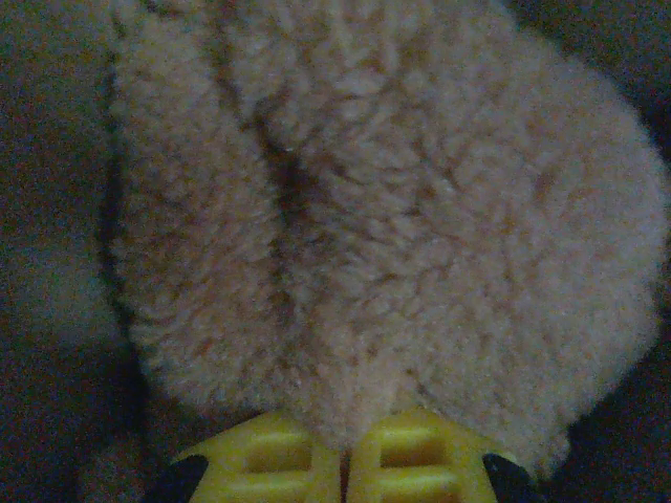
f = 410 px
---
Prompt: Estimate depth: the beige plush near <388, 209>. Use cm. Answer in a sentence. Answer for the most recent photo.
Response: The depth is 6.8 cm.

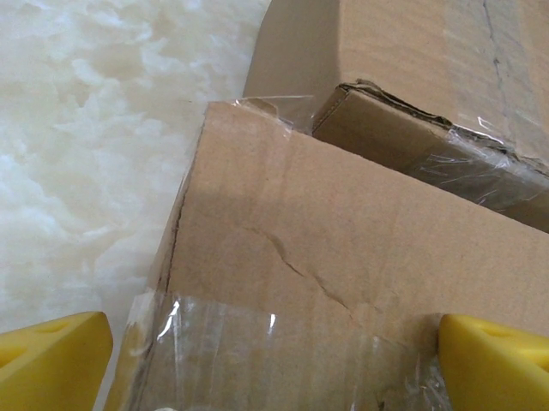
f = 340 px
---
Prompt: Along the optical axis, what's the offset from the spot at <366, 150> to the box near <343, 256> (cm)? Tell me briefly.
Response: About -2.4 cm.

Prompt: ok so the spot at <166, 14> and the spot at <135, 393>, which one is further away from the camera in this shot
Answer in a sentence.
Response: I think the spot at <166, 14>.

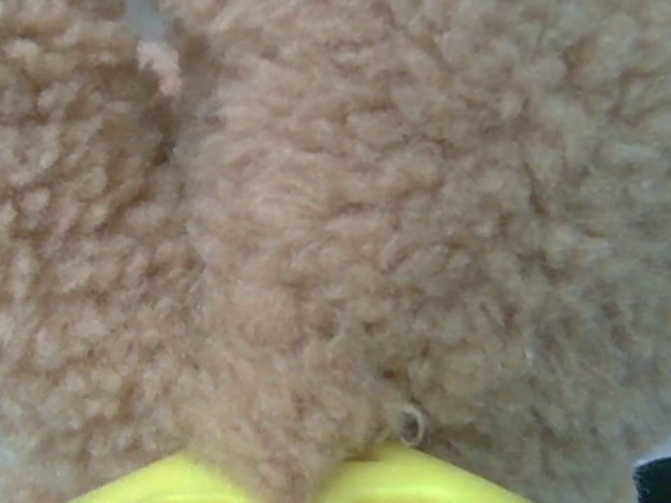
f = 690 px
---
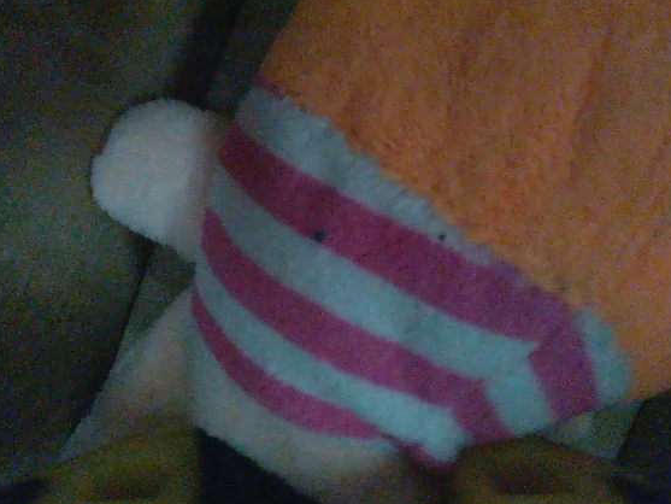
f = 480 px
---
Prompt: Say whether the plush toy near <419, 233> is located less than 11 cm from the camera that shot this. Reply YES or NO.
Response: YES

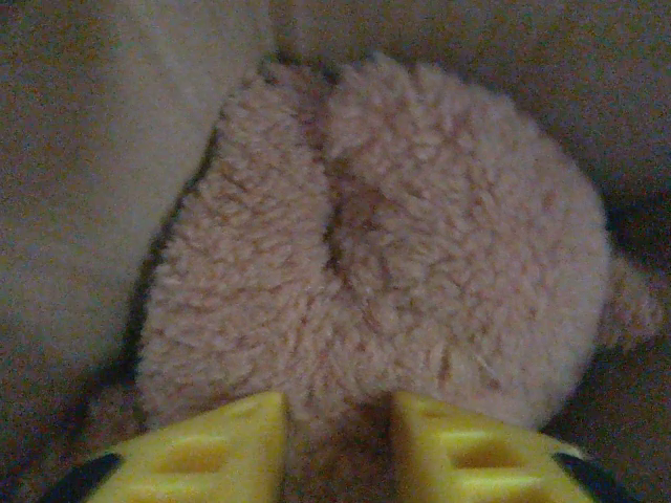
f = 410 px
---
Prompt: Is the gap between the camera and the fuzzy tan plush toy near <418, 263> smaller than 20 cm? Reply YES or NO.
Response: YES

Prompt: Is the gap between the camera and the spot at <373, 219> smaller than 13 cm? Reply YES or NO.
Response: YES

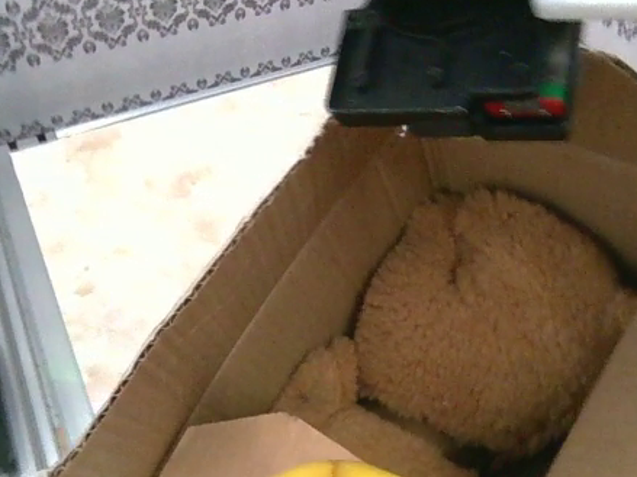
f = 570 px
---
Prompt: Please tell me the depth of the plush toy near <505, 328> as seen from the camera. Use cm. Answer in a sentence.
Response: I'd estimate 26.7 cm.

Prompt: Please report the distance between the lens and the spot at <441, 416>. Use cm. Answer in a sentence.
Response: The depth is 26.7 cm.

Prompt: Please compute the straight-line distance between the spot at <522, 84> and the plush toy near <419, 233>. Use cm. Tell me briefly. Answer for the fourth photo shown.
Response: Close to 1.9 cm.

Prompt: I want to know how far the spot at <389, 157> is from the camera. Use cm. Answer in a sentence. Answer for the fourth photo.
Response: I'd estimate 5.2 cm.

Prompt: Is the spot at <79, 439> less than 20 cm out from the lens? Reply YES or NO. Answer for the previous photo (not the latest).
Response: YES

